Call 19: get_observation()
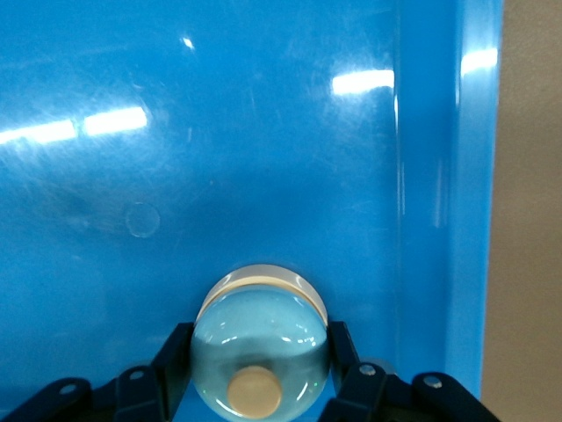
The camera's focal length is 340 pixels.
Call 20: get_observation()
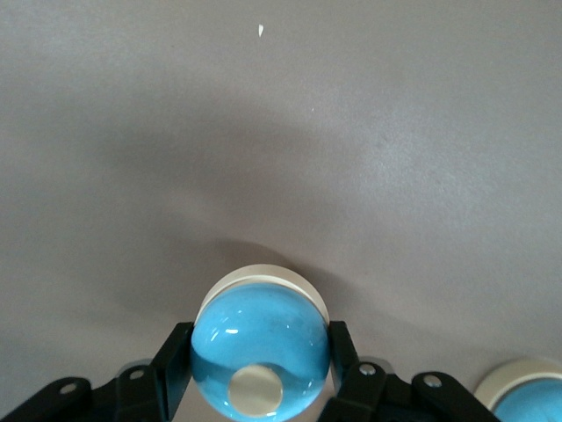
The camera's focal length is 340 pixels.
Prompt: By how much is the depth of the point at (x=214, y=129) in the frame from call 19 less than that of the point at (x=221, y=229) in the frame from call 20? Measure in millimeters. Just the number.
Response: 42

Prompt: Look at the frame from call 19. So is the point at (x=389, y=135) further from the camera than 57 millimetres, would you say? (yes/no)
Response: yes

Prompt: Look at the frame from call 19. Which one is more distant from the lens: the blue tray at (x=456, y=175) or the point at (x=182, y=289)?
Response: point at (x=182, y=289)

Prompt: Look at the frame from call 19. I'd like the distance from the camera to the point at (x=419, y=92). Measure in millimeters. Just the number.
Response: 124

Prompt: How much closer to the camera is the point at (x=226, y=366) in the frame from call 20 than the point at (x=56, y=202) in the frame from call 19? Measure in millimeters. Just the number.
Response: 29

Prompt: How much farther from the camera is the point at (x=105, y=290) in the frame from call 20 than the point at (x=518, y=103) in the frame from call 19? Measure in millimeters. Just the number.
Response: 51

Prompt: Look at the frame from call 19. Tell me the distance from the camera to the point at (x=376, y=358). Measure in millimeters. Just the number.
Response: 158

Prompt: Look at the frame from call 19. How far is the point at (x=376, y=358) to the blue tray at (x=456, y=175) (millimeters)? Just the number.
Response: 93

